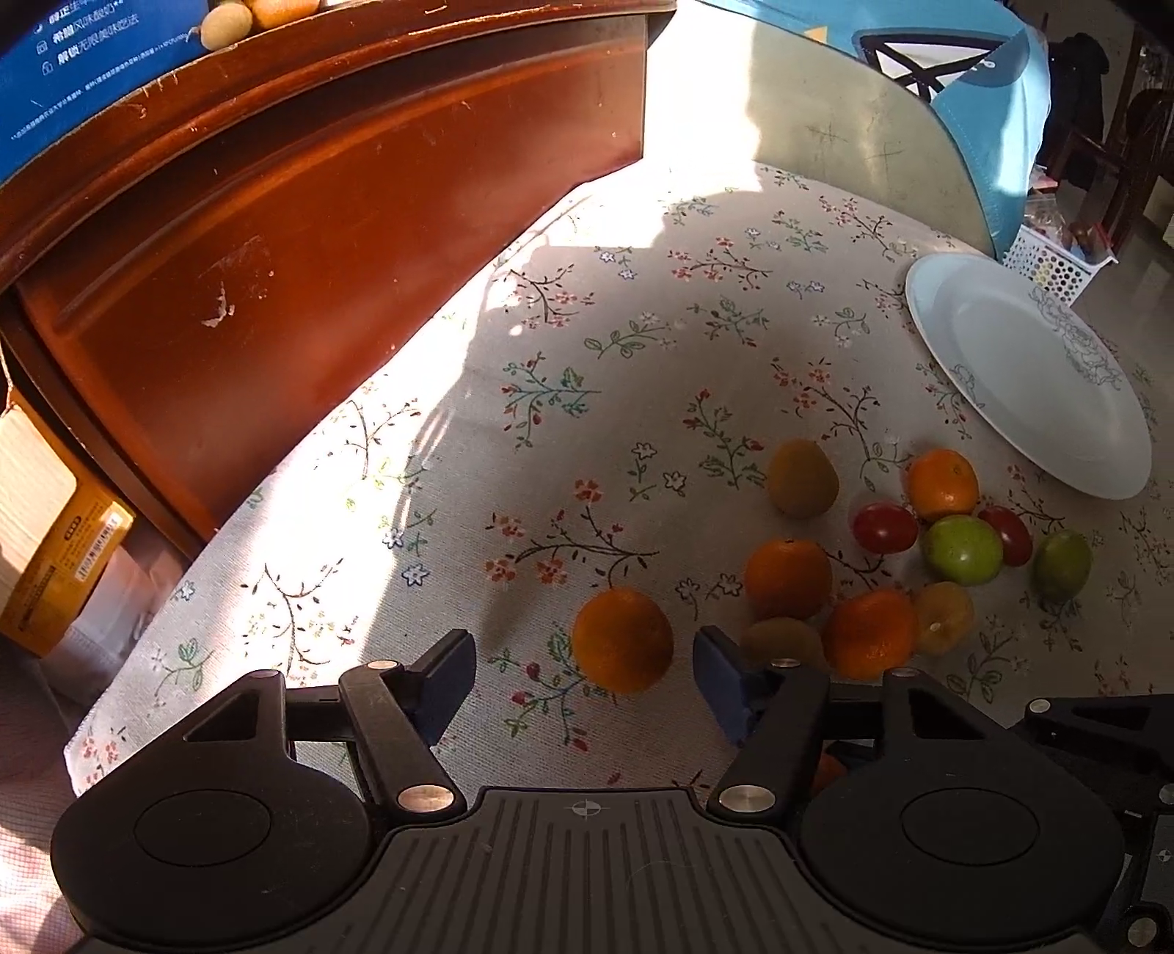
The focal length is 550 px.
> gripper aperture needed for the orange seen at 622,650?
3 cm
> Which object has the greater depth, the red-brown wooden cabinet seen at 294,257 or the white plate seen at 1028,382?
the white plate
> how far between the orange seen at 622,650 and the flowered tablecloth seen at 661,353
16 cm
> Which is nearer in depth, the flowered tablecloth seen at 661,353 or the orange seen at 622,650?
the orange
